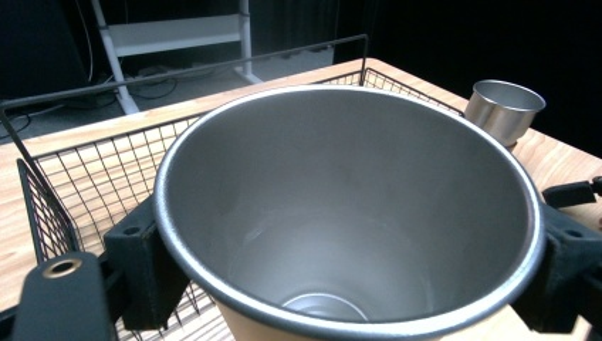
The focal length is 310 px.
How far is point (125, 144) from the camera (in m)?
0.37
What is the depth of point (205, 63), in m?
2.12
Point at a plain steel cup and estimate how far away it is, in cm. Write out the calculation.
Position in the image: (504, 121)
Endpoints: (475, 86), (529, 125)
Apparent size = √((529 - 475)² + (125 - 86)²) = 67 px
Actual size ≈ 7.8 cm
Depth = focal length · actual size / apparent size = 310 · 7.8 / 67 = 36.1 cm
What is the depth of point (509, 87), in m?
0.39
